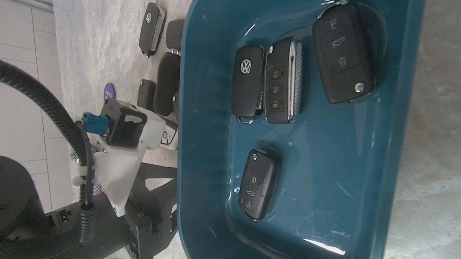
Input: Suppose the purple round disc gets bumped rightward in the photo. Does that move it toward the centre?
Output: Yes
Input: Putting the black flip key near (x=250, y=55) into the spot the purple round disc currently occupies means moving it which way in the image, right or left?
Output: Left
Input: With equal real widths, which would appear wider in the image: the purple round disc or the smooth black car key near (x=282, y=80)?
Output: The smooth black car key
